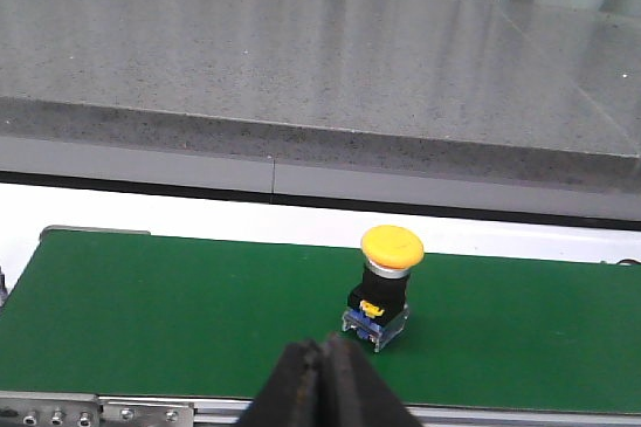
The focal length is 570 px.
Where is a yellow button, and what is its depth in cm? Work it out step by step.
Location: (390, 245)
Edges: (362, 246), (422, 246)
Apparent span = 422 - 362 = 60 px
Actual span ≈ 3.6 cm
Distance from the camera = focal length * actual span / apparent span = 570 * 3.6 / 60 = 34.2 cm
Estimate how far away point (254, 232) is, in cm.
57.1
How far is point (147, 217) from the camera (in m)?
0.572
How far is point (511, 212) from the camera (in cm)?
63.8
